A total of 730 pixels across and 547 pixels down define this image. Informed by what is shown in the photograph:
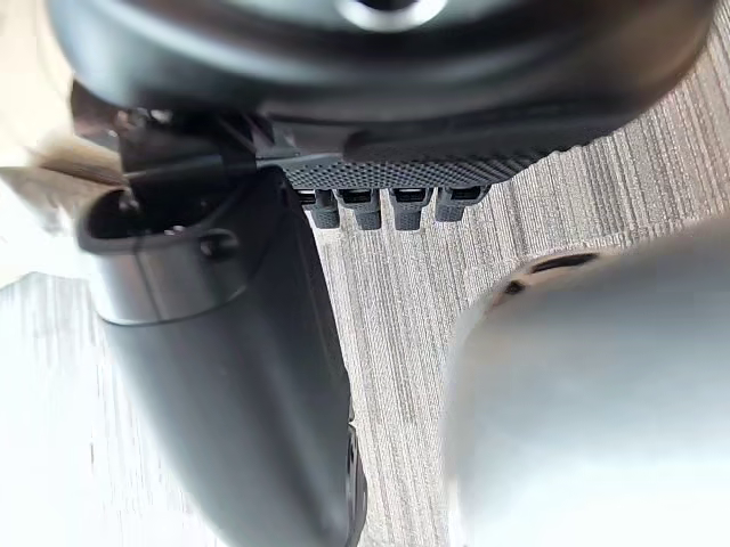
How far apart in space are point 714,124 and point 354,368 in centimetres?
66.9

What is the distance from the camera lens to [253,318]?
0.051 m

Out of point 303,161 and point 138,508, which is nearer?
point 303,161

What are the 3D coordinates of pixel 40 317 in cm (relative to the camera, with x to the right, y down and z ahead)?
(-131.9, 15.0, 135.4)

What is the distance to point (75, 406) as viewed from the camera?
1.191 m

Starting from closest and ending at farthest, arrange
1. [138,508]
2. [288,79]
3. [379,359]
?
[288,79] → [379,359] → [138,508]

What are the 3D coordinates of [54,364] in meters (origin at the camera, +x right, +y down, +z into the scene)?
(-1.197, 0.318, 1.284)

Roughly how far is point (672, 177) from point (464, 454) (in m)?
0.567

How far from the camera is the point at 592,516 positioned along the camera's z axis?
62 millimetres

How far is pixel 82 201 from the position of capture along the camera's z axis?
706 millimetres

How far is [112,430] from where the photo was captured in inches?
42.28

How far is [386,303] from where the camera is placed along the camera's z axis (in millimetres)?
661

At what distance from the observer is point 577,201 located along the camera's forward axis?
516 mm

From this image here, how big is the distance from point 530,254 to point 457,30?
556 mm

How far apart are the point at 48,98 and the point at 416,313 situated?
0.708 meters

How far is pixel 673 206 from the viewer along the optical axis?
46.2 cm

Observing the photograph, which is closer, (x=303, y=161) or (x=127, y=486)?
(x=303, y=161)

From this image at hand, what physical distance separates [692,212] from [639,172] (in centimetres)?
8.5

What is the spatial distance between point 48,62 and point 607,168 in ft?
2.859

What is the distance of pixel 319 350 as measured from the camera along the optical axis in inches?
2.59

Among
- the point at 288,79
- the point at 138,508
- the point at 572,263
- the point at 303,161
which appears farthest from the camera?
the point at 138,508

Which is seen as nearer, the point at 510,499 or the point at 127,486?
the point at 510,499

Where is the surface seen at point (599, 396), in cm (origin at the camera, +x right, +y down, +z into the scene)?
(3.7, 1.9, 5.6)
